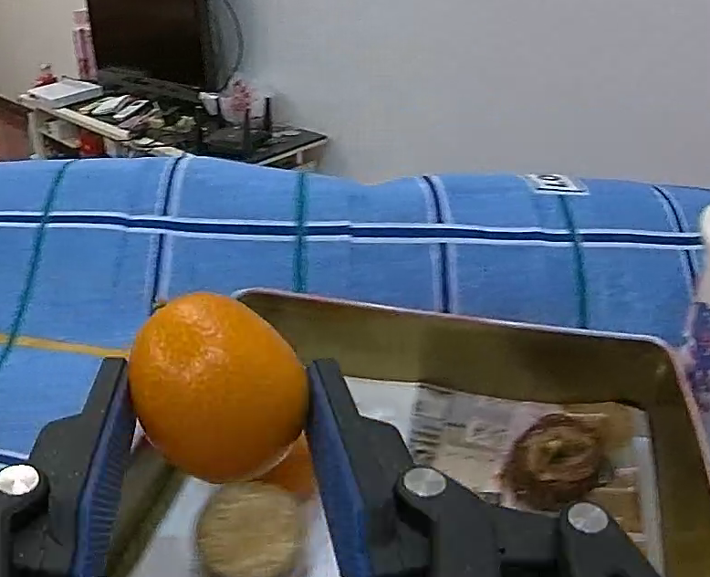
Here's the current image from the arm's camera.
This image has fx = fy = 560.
(1) Give the depth of the dark TV at (151, 25) relative to the camera. (in m) Just the number.
Solution: 1.65
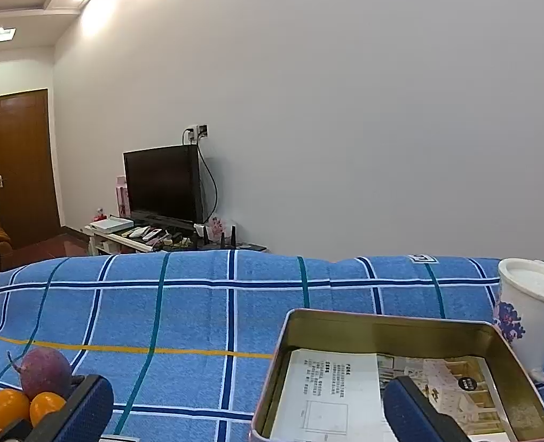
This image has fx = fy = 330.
(2) Give the depth of the spot at pixel (32, 87) relative to the camera. (in m) Just the number.
Solution: 3.26
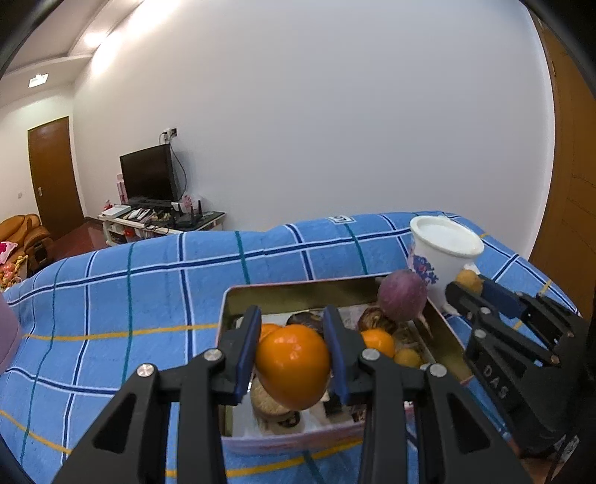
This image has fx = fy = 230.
(3) Give the depth of the rectangular metal tin at (238, 294) relative to the camera. (in m) Just the number.
Solution: 0.22
